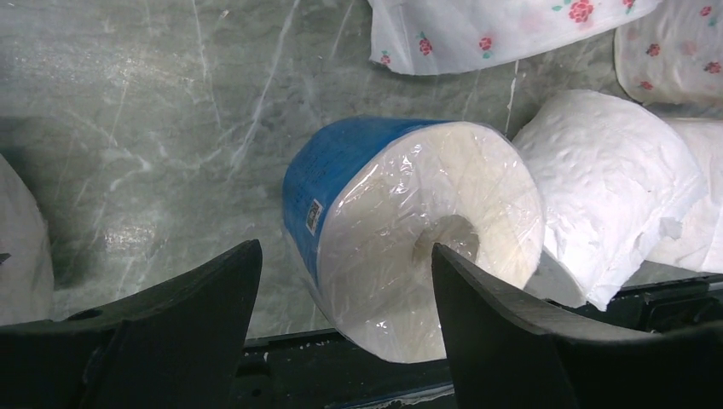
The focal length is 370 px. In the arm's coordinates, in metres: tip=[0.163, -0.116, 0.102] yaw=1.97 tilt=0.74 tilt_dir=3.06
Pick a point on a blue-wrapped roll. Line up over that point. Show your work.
Blue-wrapped roll: pixel (409, 239)
Going straight down, the gripper lands at: (345, 249)
Gap right in the image ≈ 0.026 m
Gap up in the image ≈ 0.004 m
Image right, in the arm's axes = (cos(yaw), sin(yaw)) = (cos(1.97), sin(1.97)) = (-0.389, 0.921)
Image up, in the arm's axes = (-sin(yaw), cos(yaw)) = (-0.921, -0.389)
Move = gap right * image right + gap up * image up = 0.026 * (-0.389, 0.921) + 0.004 * (-0.921, -0.389) = (-0.014, 0.022) m
Target = tip + move = (0.163, -0.116) + (-0.014, 0.022) = (0.149, -0.094) m
Length of the move = sqrt((-0.014)^2 + 0.022^2) = 0.026 m
Lined up already (within 0.02 m)? 0.026 >= 0.02, so no
